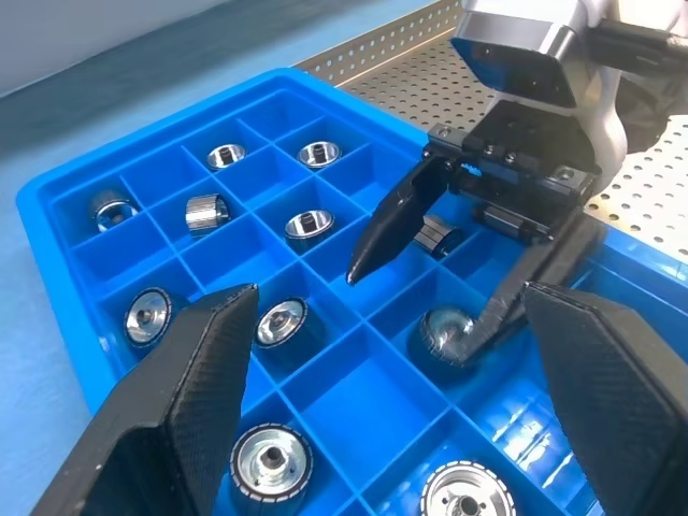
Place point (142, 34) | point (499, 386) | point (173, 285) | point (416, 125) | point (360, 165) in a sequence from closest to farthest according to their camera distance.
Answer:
point (499, 386) → point (173, 285) → point (360, 165) → point (416, 125) → point (142, 34)

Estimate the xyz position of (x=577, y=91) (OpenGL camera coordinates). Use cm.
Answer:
(8.1, 6.0, -14.3)

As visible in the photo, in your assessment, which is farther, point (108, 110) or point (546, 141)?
point (108, 110)

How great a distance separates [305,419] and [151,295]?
12.0 cm

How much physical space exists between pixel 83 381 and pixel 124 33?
1.839 ft

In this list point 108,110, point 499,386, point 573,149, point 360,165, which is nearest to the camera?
point 573,149

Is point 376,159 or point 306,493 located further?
point 376,159

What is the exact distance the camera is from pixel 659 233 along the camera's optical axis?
0.918ft

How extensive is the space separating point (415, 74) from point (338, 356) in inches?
14.56

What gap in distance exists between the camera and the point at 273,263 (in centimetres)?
27.9

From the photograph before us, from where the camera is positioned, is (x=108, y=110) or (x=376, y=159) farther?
(x=108, y=110)

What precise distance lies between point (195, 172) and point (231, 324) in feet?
0.91

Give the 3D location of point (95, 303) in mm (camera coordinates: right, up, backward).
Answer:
(-139, -22, -235)

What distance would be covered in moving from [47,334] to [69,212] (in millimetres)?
84

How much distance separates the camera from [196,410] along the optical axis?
6.6 cm

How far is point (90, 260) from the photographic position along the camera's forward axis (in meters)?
0.27

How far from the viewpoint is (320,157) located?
12.62 inches

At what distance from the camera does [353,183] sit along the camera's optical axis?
12.25 inches

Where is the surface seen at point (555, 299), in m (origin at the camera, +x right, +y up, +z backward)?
(0.045, -0.007, -0.090)

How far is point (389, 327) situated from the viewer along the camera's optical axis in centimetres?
22.5

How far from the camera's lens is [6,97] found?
1.786ft

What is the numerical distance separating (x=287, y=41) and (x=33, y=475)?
1.720ft

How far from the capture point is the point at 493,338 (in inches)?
6.48
